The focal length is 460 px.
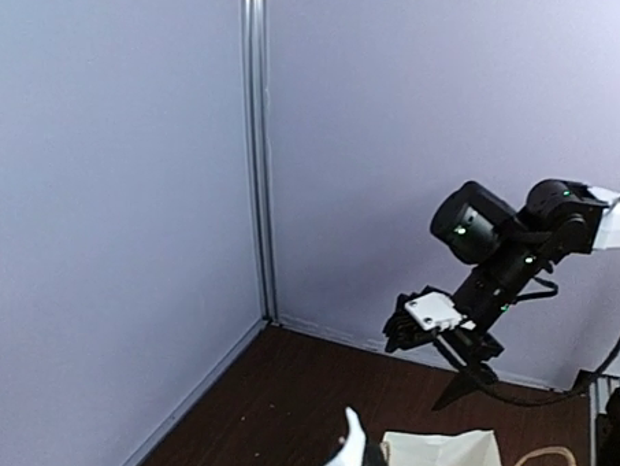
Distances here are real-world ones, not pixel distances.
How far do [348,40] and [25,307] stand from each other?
2.139 ft

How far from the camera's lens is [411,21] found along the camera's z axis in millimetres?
695

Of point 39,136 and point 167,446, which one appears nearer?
point 39,136

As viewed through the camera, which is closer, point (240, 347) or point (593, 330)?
point (593, 330)

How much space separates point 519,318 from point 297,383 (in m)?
0.447

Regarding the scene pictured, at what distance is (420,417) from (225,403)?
1.169 ft

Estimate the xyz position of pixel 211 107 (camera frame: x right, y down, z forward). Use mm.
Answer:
(-174, -217, 774)

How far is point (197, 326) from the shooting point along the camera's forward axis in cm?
84.7

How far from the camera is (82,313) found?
588mm

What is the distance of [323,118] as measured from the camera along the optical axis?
83.5 cm

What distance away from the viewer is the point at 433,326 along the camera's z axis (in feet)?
1.389

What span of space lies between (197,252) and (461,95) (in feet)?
1.749

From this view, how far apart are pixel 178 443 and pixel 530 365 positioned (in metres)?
0.695

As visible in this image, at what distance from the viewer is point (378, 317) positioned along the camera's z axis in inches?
37.58

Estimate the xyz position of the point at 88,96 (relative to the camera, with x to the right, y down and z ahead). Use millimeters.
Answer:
(-292, -174, 538)

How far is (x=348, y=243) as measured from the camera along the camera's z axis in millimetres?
915

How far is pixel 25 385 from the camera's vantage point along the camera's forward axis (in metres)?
0.504

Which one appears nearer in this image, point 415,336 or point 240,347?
point 415,336

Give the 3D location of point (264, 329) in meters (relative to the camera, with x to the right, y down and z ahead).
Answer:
(-0.101, 0.213, 1.005)

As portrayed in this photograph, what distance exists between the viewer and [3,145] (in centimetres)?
44.1

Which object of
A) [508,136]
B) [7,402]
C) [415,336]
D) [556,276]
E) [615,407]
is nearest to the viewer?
[415,336]

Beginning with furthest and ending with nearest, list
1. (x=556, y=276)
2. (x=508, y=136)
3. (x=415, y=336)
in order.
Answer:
(x=556, y=276)
(x=508, y=136)
(x=415, y=336)

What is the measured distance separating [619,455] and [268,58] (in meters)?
0.941
